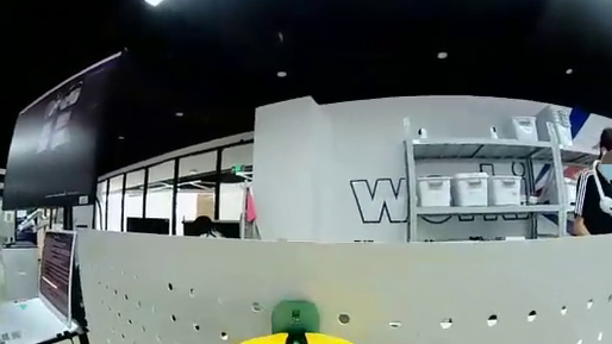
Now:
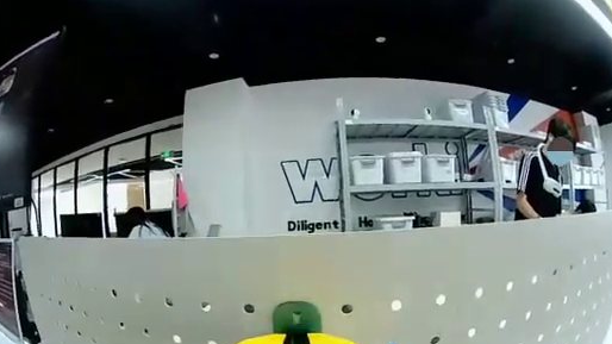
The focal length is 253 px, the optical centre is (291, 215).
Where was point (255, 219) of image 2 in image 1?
[322, 237]
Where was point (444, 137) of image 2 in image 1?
[510, 157]
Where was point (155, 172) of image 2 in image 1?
[225, 184]
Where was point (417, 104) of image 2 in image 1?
[483, 122]
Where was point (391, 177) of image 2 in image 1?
[458, 200]
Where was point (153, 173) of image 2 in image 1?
[223, 185]
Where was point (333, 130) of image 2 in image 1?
[402, 150]
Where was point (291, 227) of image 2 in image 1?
hidden
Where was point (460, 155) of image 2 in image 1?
[526, 176]
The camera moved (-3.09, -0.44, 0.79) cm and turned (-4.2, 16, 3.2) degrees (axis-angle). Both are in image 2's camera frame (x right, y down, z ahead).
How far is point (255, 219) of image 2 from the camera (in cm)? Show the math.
In image 1: (322, 237)
Lens distortion: small
Corrected for the turn = (322, 237) rotated by (4.2, -16, -3.2) degrees = (252, 219)
Parallax in x = 252 − 255 = -3 px, too small to triangulate
Depth ≈ 269.6 cm
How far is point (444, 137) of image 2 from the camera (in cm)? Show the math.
In image 1: (510, 157)
Lens distortion: too large to triangulate
Depth ≈ 227.0 cm
